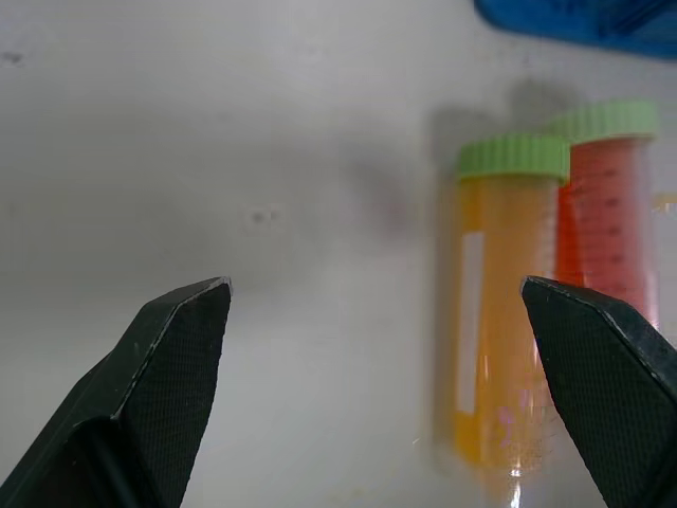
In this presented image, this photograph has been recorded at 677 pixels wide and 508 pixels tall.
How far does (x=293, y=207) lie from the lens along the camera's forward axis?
0.475 ft

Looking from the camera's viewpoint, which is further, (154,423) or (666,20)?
(666,20)

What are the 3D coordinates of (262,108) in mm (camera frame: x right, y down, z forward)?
(-26, -52, 144)

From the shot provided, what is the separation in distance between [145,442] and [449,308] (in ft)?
0.386

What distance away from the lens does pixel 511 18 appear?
15.4 centimetres

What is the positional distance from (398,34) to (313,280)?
0.317ft

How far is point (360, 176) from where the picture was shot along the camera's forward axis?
5.88 inches

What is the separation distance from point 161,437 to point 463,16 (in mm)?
170

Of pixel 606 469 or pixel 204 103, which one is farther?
pixel 204 103

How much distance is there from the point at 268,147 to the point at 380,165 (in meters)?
0.040

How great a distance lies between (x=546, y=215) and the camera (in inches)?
5.45

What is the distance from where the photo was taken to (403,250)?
152 mm

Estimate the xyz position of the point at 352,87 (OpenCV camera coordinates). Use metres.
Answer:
(0.005, -0.061, 0.149)

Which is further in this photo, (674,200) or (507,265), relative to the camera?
(674,200)

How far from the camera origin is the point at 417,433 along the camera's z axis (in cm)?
15.1

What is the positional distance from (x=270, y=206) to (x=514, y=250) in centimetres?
8.3

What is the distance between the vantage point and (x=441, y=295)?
6.09 inches

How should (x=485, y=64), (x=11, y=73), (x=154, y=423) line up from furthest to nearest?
(x=485, y=64) → (x=11, y=73) → (x=154, y=423)

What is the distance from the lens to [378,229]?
0.493 ft

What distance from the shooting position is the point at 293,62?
14.6 centimetres

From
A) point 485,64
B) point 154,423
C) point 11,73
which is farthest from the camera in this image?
point 485,64

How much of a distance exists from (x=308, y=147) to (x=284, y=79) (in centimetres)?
2.5

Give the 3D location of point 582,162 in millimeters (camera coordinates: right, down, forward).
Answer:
(83, -32, 140)
